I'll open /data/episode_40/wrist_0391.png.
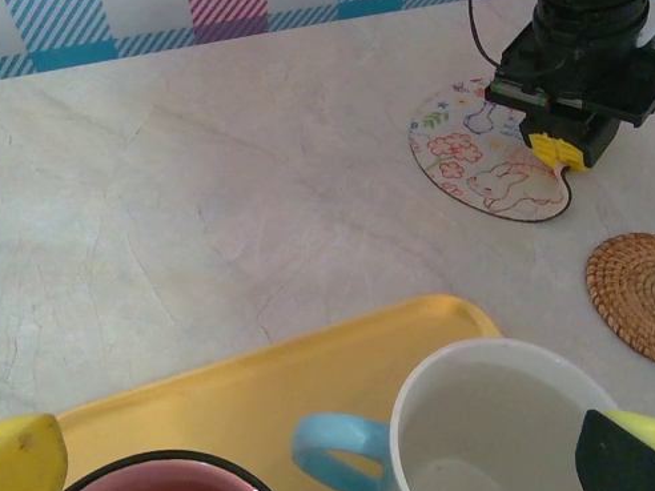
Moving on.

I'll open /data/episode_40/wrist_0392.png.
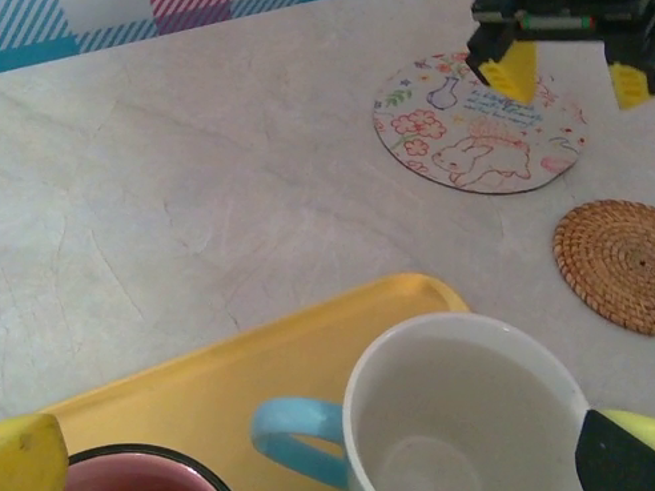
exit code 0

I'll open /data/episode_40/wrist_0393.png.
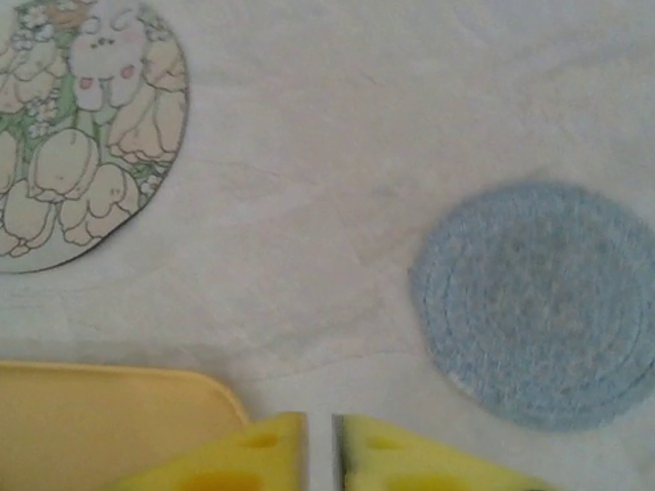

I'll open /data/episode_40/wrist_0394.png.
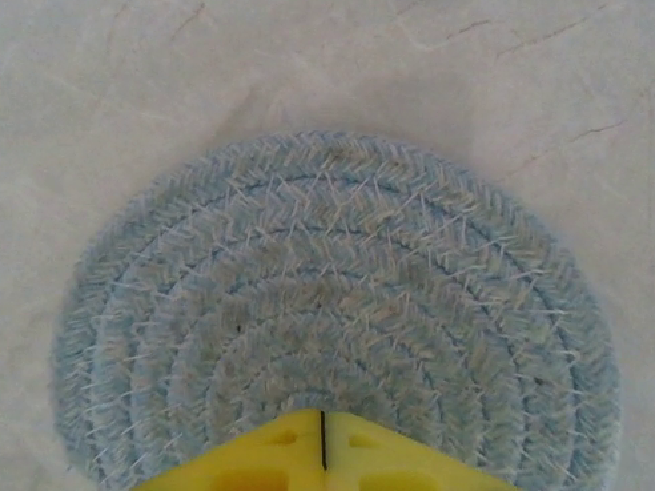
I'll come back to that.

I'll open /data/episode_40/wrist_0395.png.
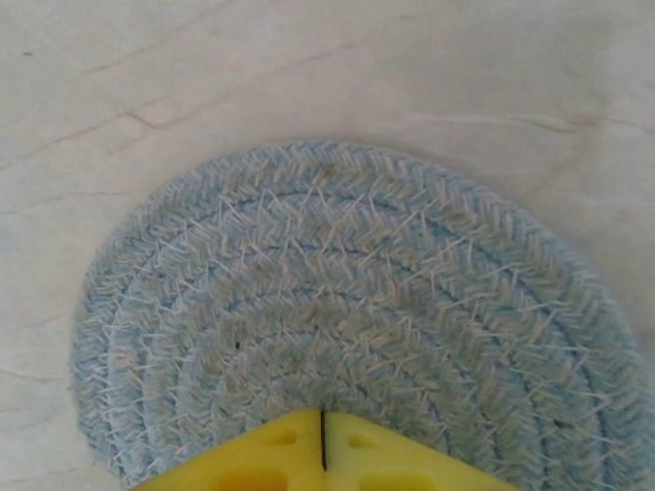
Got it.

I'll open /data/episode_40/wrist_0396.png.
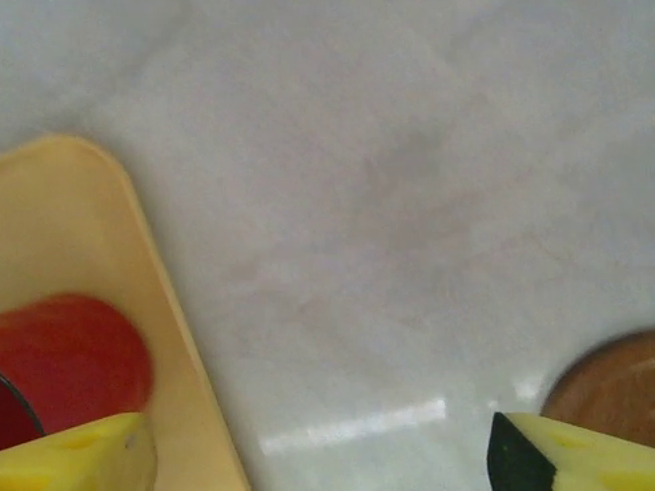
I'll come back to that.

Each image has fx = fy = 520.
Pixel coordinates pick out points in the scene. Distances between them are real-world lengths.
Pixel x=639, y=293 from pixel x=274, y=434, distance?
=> Straight line: 0.183 m.
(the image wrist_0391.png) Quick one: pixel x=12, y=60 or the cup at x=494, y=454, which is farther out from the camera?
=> Pixel x=12, y=60 is further.
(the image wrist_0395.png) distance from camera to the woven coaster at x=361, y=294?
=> 0.087 m.
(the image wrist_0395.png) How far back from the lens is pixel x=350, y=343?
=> That's 0.089 m.
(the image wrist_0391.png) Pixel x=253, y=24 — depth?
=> Looks like 0.601 m.
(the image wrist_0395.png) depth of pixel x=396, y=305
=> 0.086 m from the camera.
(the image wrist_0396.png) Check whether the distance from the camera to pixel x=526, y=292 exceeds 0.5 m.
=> no
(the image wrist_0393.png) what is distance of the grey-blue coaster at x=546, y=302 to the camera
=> Maybe 0.225 m.
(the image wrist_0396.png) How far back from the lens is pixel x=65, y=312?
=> Close to 0.230 m.
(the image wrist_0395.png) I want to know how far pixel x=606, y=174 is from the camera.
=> Estimated at 0.076 m.
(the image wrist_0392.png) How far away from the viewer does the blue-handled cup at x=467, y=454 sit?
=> About 0.256 m from the camera.
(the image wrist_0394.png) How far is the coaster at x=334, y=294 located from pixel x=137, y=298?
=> About 0.040 m.
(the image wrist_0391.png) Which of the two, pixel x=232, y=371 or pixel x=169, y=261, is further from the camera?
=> It's pixel x=169, y=261.
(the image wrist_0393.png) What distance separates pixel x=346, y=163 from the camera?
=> Approximately 0.258 m.
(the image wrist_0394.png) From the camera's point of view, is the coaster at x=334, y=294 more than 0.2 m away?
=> no
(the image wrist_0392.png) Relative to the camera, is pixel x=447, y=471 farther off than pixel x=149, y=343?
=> no
